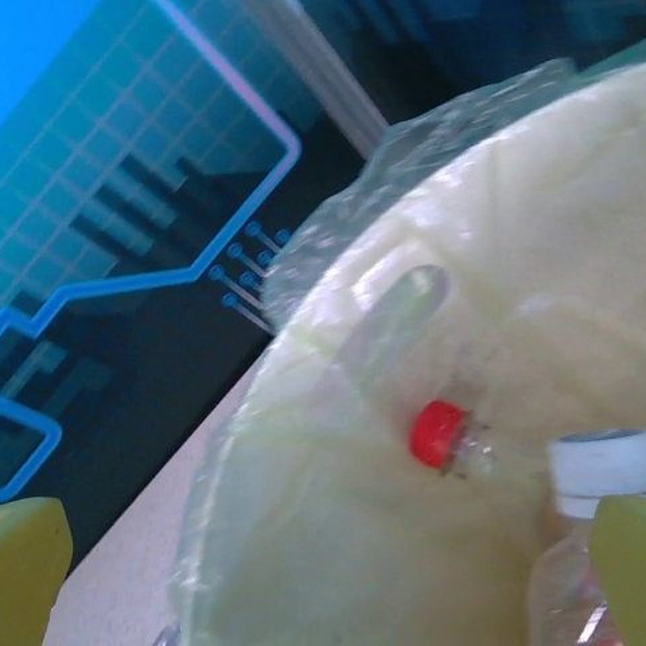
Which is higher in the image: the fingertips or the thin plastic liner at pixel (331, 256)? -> the thin plastic liner at pixel (331, 256)
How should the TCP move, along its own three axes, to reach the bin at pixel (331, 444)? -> right 0.3cm, down 6.5cm, forward 10.4cm
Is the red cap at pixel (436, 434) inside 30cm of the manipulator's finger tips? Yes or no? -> yes
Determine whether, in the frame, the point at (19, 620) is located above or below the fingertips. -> below
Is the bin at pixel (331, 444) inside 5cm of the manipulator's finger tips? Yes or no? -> no
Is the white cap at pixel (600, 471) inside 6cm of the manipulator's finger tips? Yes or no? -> no
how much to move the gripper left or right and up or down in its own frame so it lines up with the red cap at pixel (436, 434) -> right 5.0cm, down 7.4cm
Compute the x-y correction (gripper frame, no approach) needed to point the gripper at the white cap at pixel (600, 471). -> right 7.9cm, down 3.1cm
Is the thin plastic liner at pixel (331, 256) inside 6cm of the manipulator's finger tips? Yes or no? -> no
